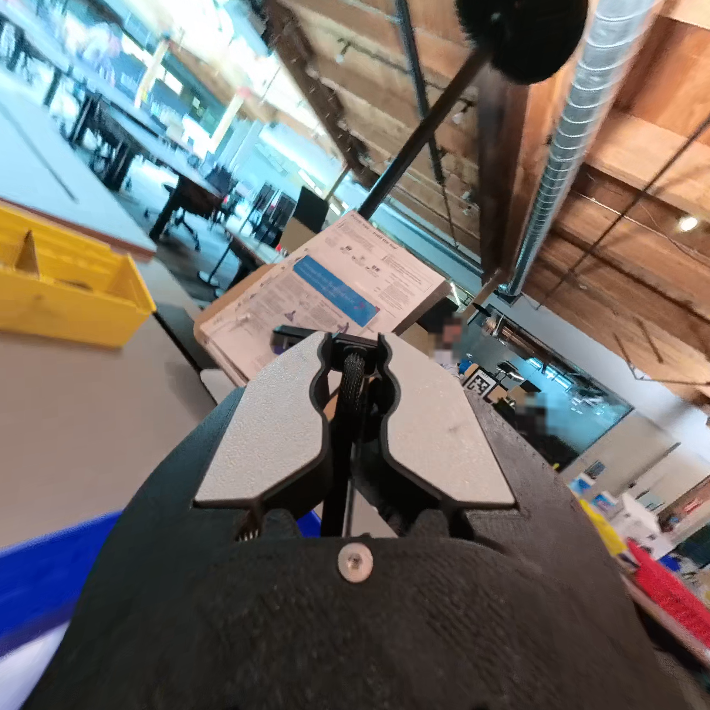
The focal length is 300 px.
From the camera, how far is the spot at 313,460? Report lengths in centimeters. about 7.1 cm
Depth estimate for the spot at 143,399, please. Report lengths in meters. about 0.497 m
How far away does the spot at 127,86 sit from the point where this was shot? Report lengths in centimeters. about 431.4 cm
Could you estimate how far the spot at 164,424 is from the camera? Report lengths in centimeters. about 48.5 cm
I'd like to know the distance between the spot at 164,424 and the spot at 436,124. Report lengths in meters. about 1.053 m
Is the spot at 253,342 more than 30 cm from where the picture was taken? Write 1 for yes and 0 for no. 1
